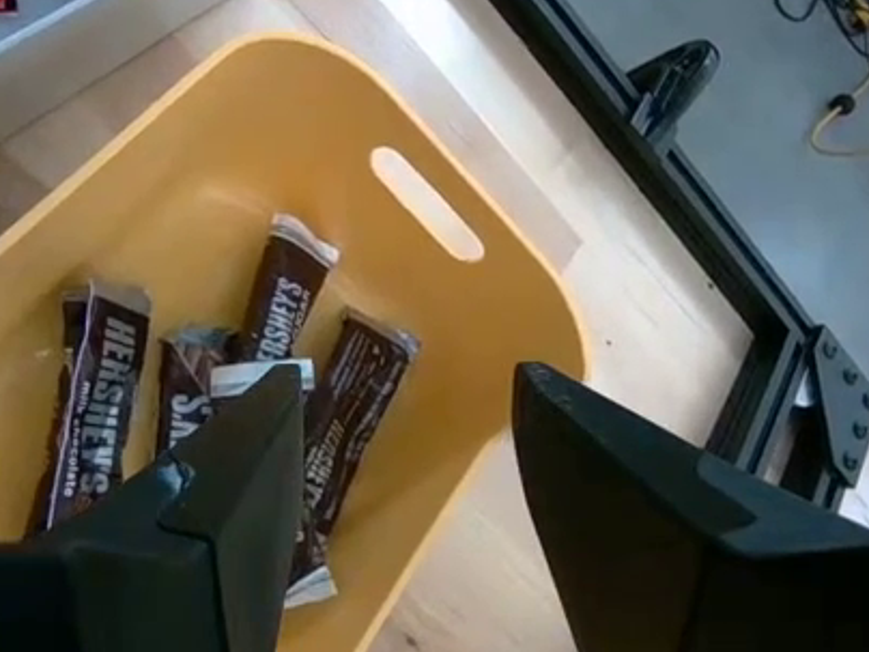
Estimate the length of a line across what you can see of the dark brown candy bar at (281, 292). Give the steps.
Real size ~ 2.0 cm
Opposite edges: (255, 285), (312, 302)
Size in the image = sqrt((312 - 255)**2 + (302 - 285)**2) = 59 px
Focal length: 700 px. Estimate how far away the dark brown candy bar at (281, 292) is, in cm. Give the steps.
Depth = focal length * real size / size in the image = 700 * 2.0 / 59 = 23.7 cm
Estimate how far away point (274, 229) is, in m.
0.247
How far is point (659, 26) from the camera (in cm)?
182.0
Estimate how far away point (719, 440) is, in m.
0.340
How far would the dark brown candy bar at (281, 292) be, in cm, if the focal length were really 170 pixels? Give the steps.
Depth = focal length * real size / size in the image = 170 * 2.0 / 59 = 5.8 cm
